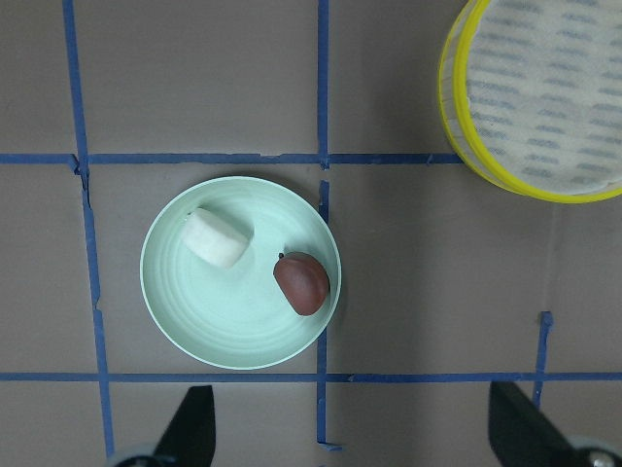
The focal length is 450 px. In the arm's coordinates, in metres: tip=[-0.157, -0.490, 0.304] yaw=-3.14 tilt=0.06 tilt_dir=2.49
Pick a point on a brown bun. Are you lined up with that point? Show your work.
Brown bun: pixel (302, 282)
Going straight down, the gripper lands at: (313, 246)
Error right in the image ≈ -0.012 m
Error up in the image ≈ -0.029 m
Image right, in the arm's axes = (cos(yaw), sin(yaw)) = (cos(-3.14), sin(-3.14)) = (-1.000, -0.002)
Image up, in the arm's axes = (-sin(yaw), cos(yaw)) = (0.002, -1.000)
Move = error right × image right + error up × image up = -0.012 × (-1.000, -0.002) + (-0.029) × (0.002, -1.000) = (0.012, 0.029) m
Target = tip + move = (-0.157, -0.490) + (0.012, 0.029) = (-0.145, -0.461) m
Length of the move = √(0.012² + 0.029²) = 0.031 m
Lined up (within 0.02 m)? 0.031 ≥ 0.02, so no
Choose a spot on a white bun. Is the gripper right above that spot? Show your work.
White bun: pixel (219, 238)
Going straight down, the gripper lands at: (313, 246)
Error right in the image ≈ -0.091 m
Error up in the image ≈ 0.015 m
Image right, in the arm's axes = (cos(yaw), sin(yaw)) = (cos(-3.14), sin(-3.14)) = (-1.000, -0.002)
Image up, in the arm's axes = (-sin(yaw), cos(yaw)) = (0.002, -1.000)
Move = error right × image right + error up × image up = -0.091 × (-1.000, -0.002) + 0.015 × (0.002, -1.000) = (0.091, -0.015) m
Target = tip + move = (-0.157, -0.490) + (0.091, -0.015) = (-0.066, -0.505) m
Length of the move = √(0.091² + (-0.015)²) = 0.092 m
Lined up (within 0.02 m)? 0.092 ≥ 0.02, so no
